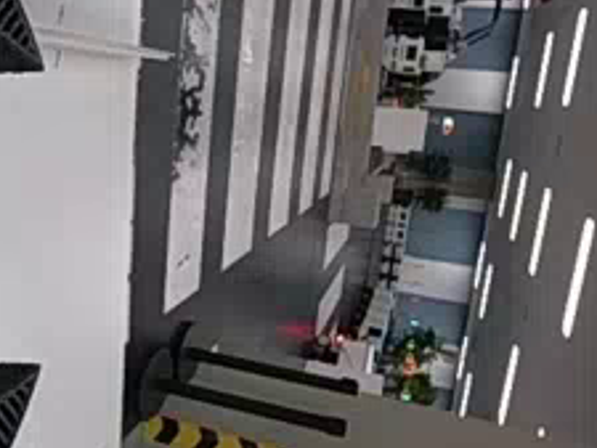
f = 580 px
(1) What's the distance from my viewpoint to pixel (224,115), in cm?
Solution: Roughly 297.6 centimeters.
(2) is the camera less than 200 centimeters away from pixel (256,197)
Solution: No.
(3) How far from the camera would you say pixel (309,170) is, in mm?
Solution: Roughly 5219 millimeters.
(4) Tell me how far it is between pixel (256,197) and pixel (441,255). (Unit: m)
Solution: Roughly 11.556 meters.
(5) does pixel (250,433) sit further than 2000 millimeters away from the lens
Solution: Yes.
